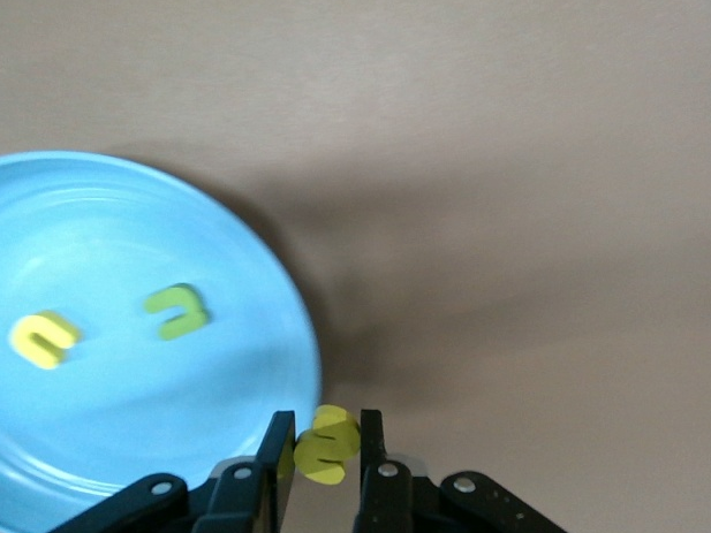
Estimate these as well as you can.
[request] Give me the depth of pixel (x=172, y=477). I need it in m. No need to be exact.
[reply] 0.11 metres
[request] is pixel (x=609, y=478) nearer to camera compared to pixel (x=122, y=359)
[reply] nope
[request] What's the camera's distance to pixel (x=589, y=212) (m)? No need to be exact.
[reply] 0.21 metres
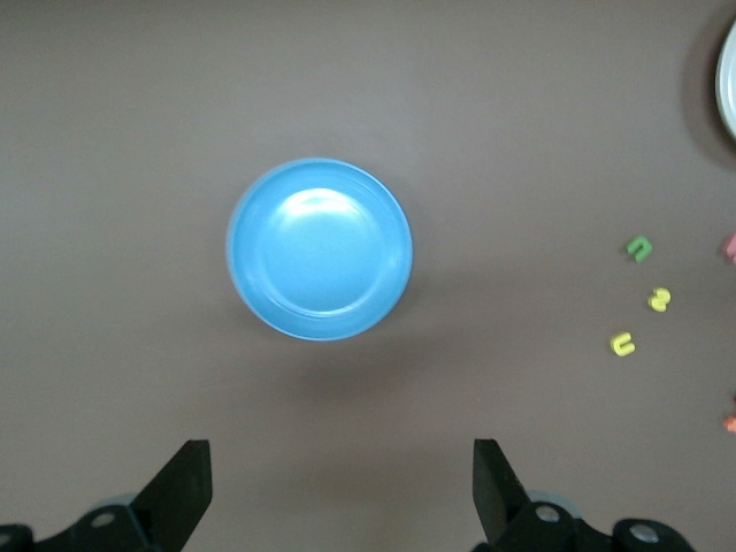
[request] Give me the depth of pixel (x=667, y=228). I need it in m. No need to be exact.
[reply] 0.52 metres
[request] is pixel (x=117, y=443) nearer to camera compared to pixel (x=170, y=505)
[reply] nope
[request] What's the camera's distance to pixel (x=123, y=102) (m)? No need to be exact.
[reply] 0.47 metres
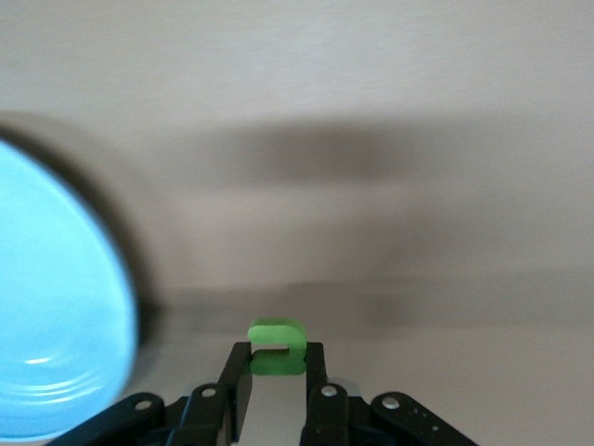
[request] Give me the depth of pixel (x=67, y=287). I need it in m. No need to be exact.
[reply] 0.21 metres
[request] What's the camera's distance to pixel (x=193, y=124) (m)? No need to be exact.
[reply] 0.18 metres
